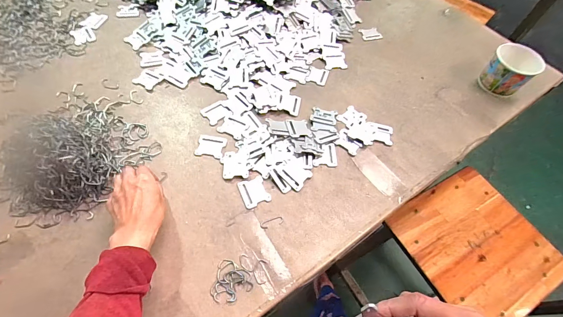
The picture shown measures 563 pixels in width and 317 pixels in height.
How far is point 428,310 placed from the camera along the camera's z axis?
0.757 ft

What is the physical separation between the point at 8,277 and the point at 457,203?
0.833 m

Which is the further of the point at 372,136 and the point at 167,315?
the point at 372,136

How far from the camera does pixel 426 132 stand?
1.866 ft

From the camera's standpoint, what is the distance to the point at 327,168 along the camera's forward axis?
0.515 meters

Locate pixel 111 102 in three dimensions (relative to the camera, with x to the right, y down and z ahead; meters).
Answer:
(-0.332, -0.109, 0.563)

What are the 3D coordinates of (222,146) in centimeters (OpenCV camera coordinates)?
(-10.8, -2.3, 52.6)

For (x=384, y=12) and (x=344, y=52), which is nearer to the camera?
(x=344, y=52)

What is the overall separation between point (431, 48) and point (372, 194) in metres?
0.449

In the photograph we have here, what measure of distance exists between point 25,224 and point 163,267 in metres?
0.227

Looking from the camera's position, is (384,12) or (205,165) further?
(384,12)

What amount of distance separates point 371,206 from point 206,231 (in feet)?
0.892

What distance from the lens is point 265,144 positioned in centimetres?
52.0

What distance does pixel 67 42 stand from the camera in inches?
25.28

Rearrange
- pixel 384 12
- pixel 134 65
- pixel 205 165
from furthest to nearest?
1. pixel 384 12
2. pixel 134 65
3. pixel 205 165

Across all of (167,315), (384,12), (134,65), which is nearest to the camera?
(167,315)

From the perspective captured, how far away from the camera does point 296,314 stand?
1.016 m

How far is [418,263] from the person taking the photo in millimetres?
596

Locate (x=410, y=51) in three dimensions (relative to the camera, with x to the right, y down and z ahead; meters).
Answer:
(0.313, -0.261, 0.702)

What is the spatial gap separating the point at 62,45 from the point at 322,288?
1.026m

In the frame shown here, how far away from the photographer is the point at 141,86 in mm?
590

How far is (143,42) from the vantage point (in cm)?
65.1

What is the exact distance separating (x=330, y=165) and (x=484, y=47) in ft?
1.725
